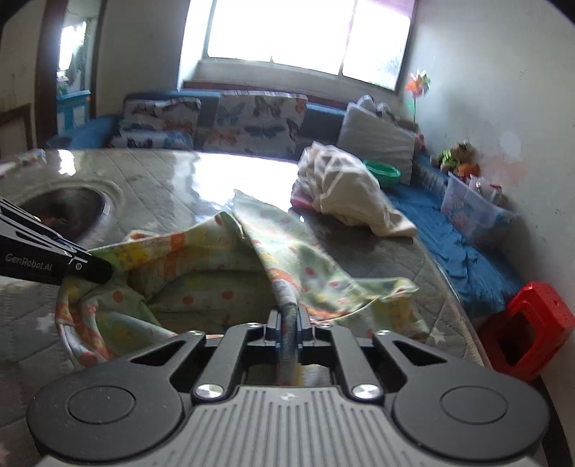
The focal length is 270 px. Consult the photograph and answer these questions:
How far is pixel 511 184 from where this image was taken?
111.2cm

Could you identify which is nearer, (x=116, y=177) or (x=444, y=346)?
(x=444, y=346)

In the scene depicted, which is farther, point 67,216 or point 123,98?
point 123,98

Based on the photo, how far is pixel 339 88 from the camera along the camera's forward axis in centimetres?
227.7

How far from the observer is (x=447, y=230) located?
3.986 ft

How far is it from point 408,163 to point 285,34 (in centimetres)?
177.4

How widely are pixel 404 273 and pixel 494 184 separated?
59.56 inches

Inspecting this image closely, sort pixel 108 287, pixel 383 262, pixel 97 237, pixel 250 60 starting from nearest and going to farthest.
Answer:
pixel 108 287, pixel 97 237, pixel 383 262, pixel 250 60

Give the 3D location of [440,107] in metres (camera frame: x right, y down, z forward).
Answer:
(1.272, -1.207, 1.734)

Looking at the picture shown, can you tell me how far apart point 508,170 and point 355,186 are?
4.768ft

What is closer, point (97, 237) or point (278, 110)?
point (97, 237)

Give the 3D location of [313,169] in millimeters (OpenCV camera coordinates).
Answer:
(45, -144, 457)

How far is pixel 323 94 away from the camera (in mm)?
2297

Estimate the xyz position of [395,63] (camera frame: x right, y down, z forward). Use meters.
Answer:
(1.167, -2.040, 2.190)

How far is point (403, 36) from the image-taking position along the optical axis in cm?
197.7

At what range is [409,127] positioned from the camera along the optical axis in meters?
2.071

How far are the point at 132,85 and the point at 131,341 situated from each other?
7.403 ft

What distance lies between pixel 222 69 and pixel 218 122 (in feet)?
3.146

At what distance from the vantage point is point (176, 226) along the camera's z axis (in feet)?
1.066

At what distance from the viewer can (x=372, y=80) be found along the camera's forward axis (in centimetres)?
232.3

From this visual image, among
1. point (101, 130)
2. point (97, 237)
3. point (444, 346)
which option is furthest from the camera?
point (101, 130)

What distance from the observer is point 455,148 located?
149.6 cm

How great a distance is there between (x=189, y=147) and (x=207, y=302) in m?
1.653
